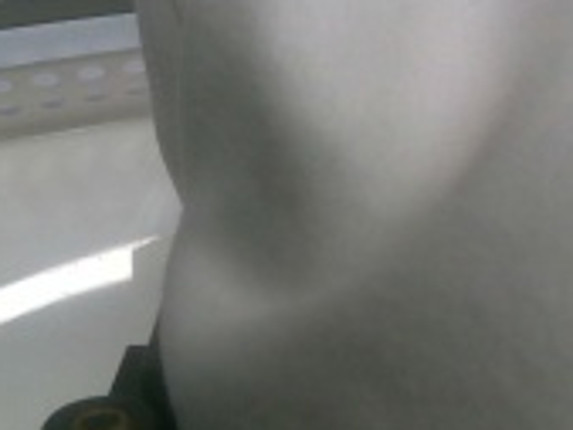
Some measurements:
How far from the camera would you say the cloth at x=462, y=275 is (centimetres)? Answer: 6.3 cm
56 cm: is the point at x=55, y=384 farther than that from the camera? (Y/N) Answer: N
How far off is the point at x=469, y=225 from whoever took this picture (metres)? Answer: 0.065 m
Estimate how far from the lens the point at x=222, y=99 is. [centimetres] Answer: 8.0 cm
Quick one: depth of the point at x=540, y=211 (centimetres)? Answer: 6.2 cm
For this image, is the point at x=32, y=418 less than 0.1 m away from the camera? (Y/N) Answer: N
